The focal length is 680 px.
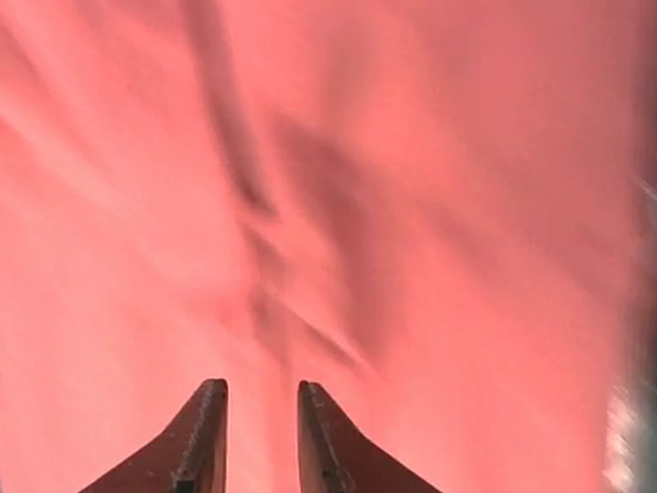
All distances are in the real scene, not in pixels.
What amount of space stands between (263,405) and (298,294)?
4.3cm

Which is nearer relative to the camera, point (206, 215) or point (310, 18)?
point (310, 18)

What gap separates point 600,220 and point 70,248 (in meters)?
0.169

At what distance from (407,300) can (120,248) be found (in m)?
0.099

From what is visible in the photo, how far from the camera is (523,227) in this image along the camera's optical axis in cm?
18.1

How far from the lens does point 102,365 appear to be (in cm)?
24.3

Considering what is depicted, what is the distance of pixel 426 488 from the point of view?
0.088 m

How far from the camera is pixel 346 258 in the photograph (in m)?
0.198

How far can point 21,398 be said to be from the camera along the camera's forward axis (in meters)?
0.264

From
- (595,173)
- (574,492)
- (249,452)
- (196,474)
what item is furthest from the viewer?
(249,452)

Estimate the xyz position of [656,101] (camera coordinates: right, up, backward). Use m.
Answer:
(0.076, 0.033, -0.168)

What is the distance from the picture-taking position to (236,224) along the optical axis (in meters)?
0.207

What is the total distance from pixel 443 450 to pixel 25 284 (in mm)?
162

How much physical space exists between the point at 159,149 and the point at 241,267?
1.74 inches

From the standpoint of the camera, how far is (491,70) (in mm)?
174

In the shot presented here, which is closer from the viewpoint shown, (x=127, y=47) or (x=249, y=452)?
(x=127, y=47)

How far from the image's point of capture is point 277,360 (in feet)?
0.704

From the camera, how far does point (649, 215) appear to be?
174 mm

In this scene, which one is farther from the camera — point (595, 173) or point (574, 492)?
point (574, 492)

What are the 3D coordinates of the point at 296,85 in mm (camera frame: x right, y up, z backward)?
(-9, 44, -190)

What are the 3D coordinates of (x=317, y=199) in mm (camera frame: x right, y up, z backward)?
(-4, 13, -196)

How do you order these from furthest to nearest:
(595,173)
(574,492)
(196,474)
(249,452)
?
(249,452)
(574,492)
(595,173)
(196,474)

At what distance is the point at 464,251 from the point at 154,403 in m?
0.125
